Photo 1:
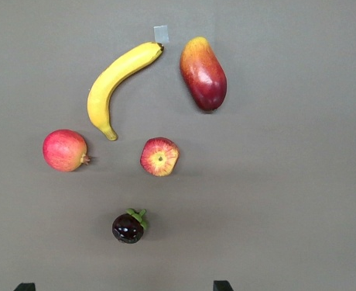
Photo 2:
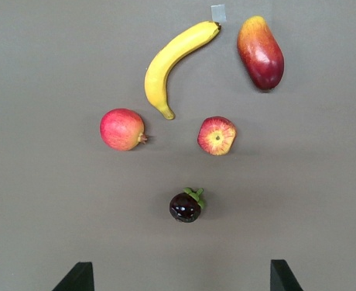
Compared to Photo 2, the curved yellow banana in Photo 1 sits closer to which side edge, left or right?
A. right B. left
B
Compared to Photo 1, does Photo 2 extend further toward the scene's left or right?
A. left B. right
A
